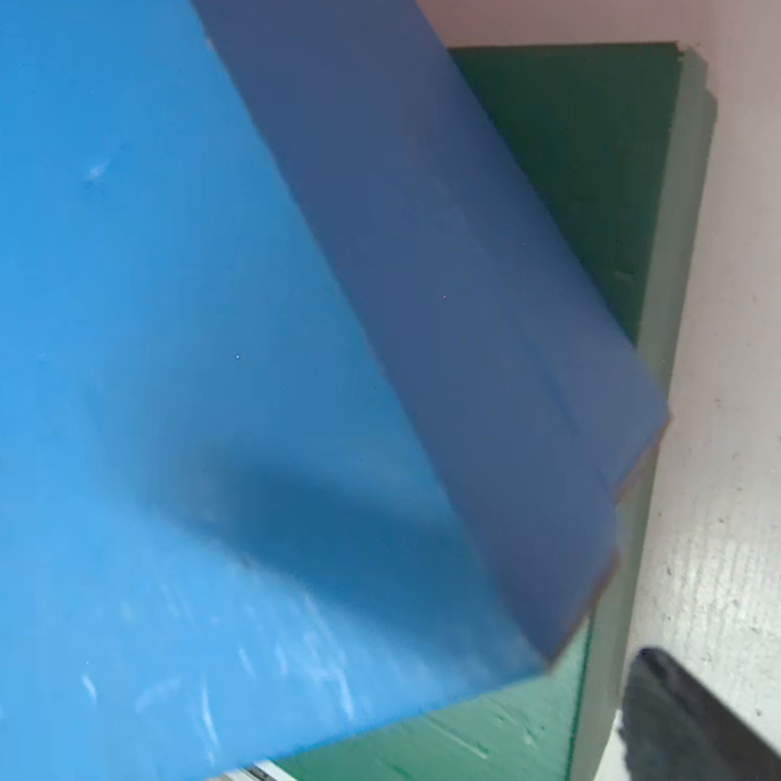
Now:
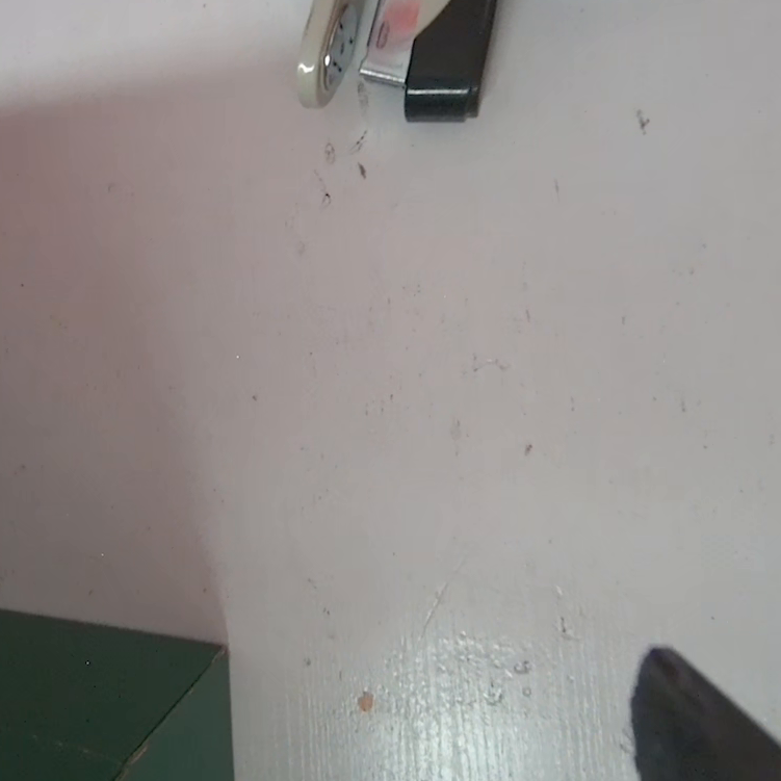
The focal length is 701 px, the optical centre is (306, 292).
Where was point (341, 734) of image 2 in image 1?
out of view
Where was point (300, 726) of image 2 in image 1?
out of view
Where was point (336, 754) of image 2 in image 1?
out of view
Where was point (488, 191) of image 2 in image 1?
out of view
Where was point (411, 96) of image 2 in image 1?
out of view
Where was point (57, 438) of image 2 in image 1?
out of view
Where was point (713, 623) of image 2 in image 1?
out of view
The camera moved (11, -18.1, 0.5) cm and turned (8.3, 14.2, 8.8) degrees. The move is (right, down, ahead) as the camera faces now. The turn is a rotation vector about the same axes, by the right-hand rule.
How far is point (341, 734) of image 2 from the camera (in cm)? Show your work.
In image 1: out of view, so can't triangulate
Estimated depth: about 27.9 cm
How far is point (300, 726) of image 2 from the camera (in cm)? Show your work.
In image 1: out of view, so can't triangulate
Estimated depth: about 28.5 cm
